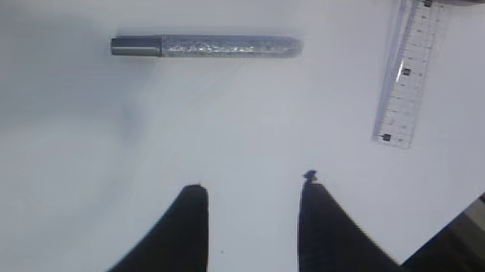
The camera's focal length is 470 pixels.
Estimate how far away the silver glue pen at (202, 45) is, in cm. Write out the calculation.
Physical size ~ 12.9 cm
Opposite edges: (111, 45), (302, 47)
Apparent size = sqrt((302 - 111)**2 + (47 - 45)**2) = 191 px
Distance from the camera = focal length * physical size / apparent size = 470 * 12.9 / 191 = 31.7 cm
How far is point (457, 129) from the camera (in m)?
0.350
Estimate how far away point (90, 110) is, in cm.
32.4
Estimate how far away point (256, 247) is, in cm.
34.1
